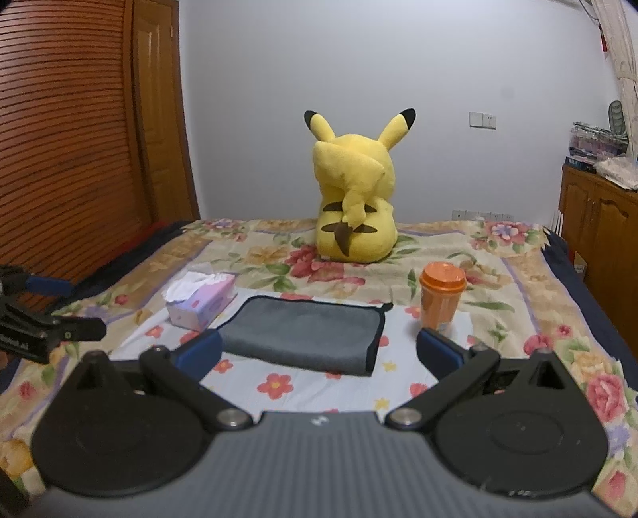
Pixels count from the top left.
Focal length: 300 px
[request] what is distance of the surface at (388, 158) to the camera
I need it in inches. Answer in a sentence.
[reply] Along the camera's viewing axis, the surface at (388, 158) is 31.6 in out.
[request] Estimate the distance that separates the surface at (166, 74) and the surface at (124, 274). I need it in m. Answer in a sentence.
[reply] The direct distance between the surface at (166, 74) and the surface at (124, 274) works out to 1.585 m.
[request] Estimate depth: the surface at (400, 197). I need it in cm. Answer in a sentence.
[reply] The distance between the lens and the surface at (400, 197) is 173.9 cm.
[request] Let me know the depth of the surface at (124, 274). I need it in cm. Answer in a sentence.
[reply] In camera coordinates, the surface at (124, 274) has a depth of 76.8 cm.
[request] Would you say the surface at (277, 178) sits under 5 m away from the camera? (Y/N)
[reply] Y.
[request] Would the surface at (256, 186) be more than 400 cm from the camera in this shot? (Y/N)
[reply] N.
